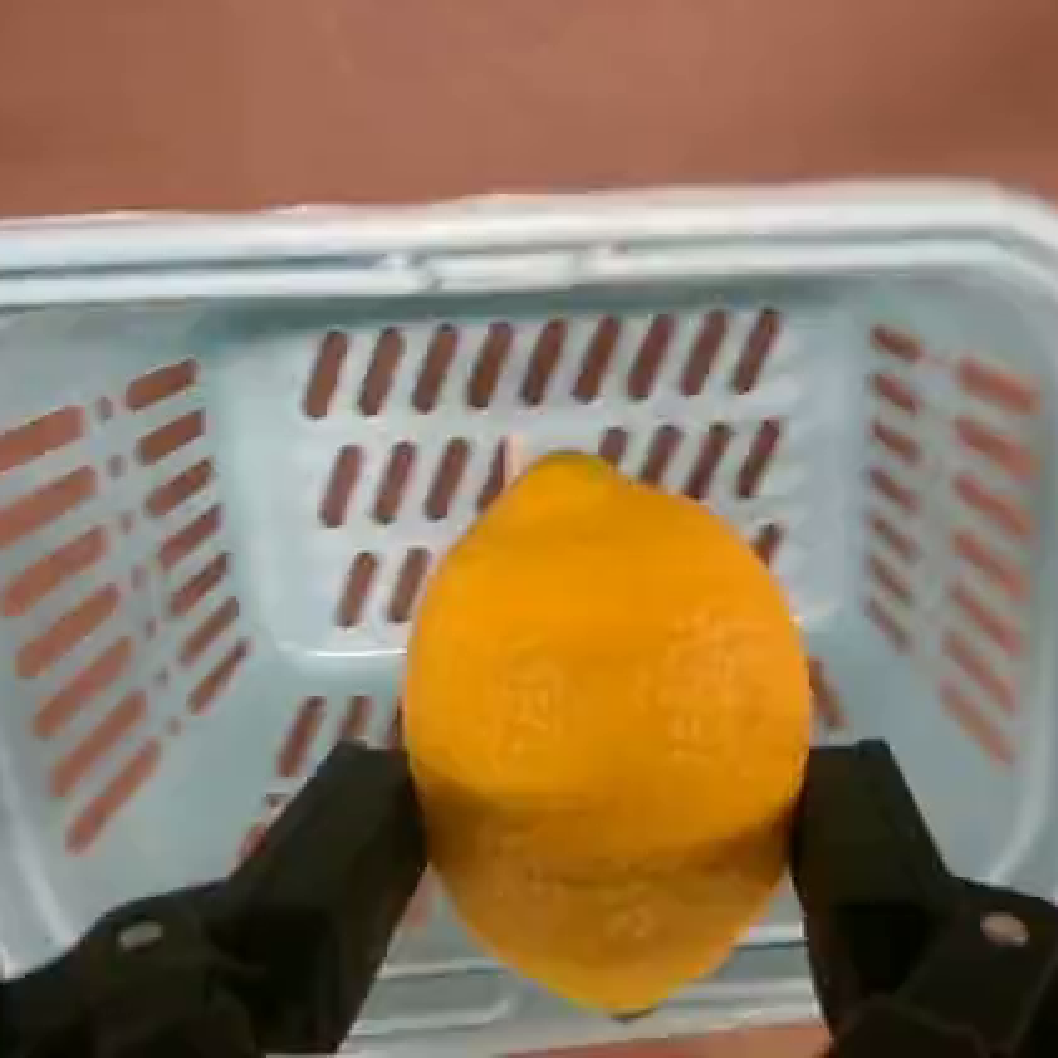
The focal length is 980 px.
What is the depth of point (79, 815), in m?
0.279
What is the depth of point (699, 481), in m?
0.418
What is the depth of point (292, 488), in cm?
40.1
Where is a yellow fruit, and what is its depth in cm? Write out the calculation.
Location: (609, 667)
Edges: (413, 641), (784, 826)
Apparent size = √((784 - 413)² + (826 - 641)²) = 415 px
Actual size ≈ 5.5 cm
Distance = focal length · actual size / apparent size = 980 · 5.5 / 415 = 13.0 cm
